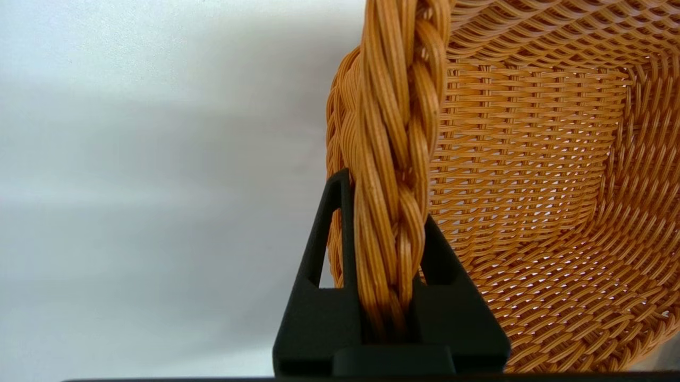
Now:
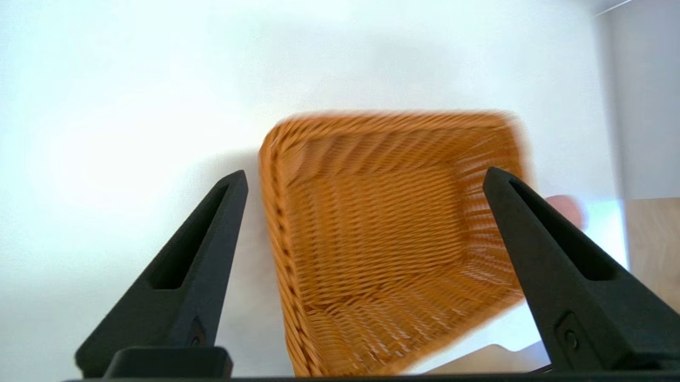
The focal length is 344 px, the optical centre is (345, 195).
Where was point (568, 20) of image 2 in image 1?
out of view
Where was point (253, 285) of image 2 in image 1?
[224, 213]
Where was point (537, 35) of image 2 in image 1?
out of view
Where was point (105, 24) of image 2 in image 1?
out of view
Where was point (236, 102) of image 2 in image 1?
out of view
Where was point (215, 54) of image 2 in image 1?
out of view
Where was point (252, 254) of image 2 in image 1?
[230, 169]
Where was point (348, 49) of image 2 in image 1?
out of view
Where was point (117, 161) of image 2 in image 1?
out of view
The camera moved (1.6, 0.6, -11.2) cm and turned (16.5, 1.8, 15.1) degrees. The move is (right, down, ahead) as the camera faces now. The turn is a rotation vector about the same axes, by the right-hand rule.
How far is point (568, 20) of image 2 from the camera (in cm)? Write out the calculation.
Match in image 1: out of view, so can't triangulate
Depth by eye ≈ 67.0 cm
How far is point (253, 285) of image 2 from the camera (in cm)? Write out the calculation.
Match in image 1: (224, 213)
Lens distortion: small
Corrected for the turn = (224, 213) rotated by (-16.5, -1.8, -15.1) degrees = (226, 353)
Disparity in y = 353 - 285 = 68 px
Pixels from centre = 353 - 195 = 158 px
Depth = (focal length · move down - pixels from centre · move ahead) / disparity = (344 · 0.6 - 158 · (-11.2)) / 68 = (206.4 - (-1769.6)) / 68 = 1976 / 68 = 29.1 cm
